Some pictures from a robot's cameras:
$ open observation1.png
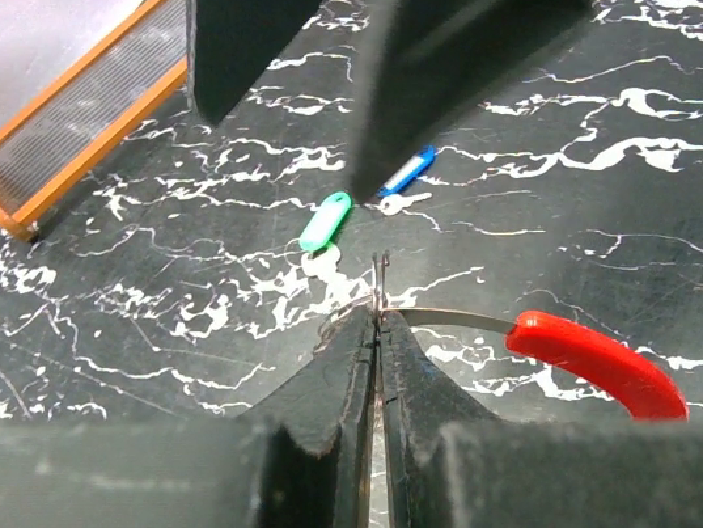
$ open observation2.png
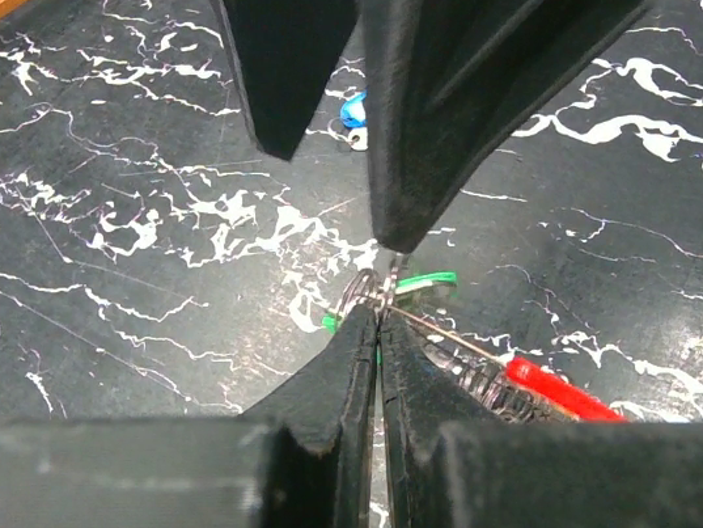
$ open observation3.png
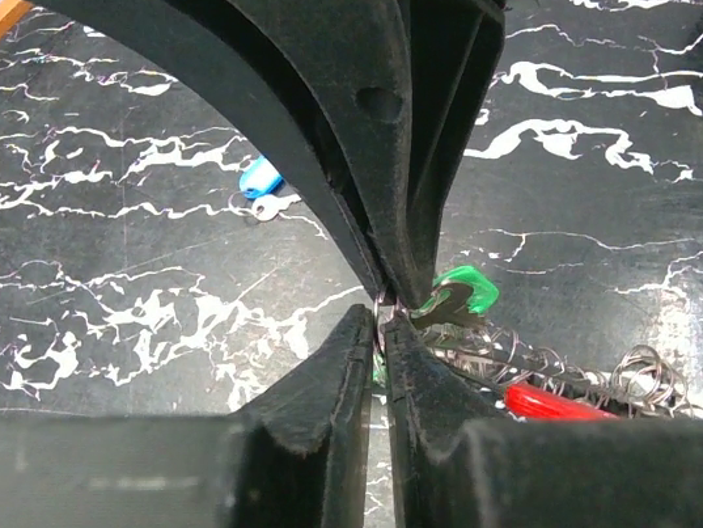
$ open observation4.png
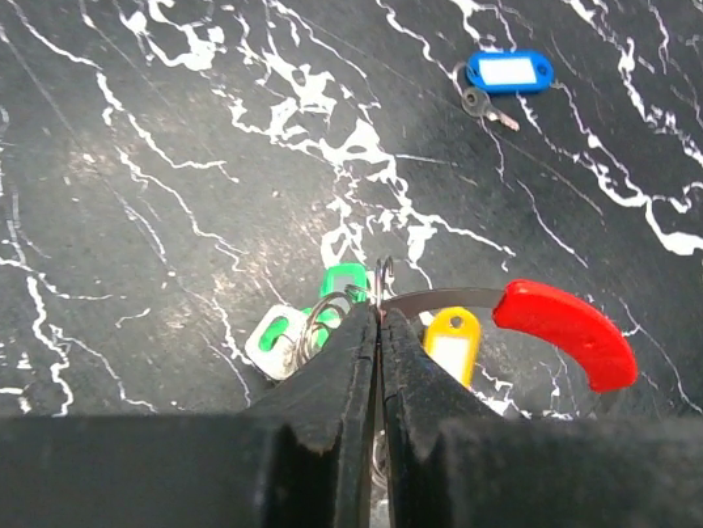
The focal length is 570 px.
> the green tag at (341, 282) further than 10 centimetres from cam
Yes.
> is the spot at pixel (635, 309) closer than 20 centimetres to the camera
No.
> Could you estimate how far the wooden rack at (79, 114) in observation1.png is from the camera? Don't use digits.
Fifty-nine centimetres.
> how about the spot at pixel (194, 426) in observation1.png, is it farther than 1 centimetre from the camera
Yes.
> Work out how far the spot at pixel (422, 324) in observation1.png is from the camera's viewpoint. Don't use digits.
Twenty-nine centimetres.
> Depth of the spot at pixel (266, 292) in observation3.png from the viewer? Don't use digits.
Twenty-nine centimetres.
